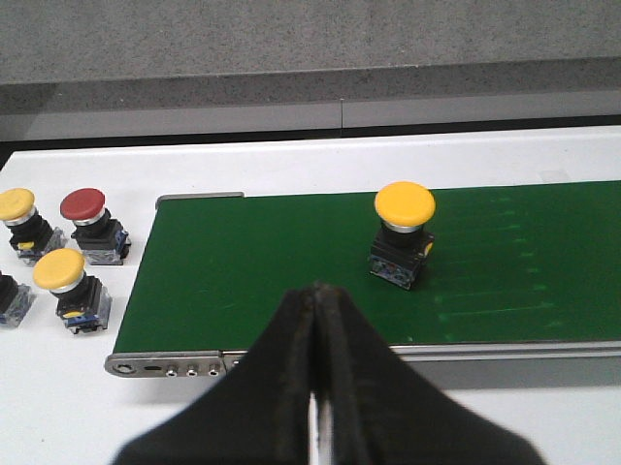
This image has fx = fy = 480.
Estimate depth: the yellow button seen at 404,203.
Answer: About 12.7 inches
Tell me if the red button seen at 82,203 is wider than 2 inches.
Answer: No
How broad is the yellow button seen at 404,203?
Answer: About 1.6 inches
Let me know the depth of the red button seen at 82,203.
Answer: About 16.6 inches
